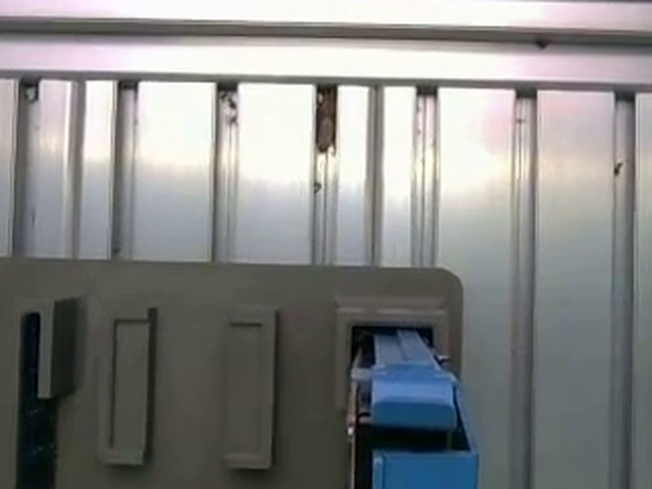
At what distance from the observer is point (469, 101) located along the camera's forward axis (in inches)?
12.40

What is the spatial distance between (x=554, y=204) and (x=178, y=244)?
0.15 m

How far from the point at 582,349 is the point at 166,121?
0.19 meters

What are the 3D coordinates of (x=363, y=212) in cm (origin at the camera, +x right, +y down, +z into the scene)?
(1.5, -1.3, 31.6)

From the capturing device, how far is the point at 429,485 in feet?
0.51

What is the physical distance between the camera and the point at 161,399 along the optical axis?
30.9cm

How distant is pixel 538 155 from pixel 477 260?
48 mm

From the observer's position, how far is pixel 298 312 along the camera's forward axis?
307mm

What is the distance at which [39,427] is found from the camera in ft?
0.98

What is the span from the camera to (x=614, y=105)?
0.31 meters

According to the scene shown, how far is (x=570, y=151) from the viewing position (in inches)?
12.31

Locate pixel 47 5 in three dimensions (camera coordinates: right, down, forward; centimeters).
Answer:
(-11.1, -9.6, 32.2)

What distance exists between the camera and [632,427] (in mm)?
310

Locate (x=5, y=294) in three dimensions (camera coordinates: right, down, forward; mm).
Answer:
(-123, 19, 313)

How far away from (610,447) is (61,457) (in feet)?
0.70

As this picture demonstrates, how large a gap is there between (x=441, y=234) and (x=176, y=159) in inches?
4.31

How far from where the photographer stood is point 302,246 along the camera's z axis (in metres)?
0.32

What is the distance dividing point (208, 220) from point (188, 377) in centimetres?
6.1
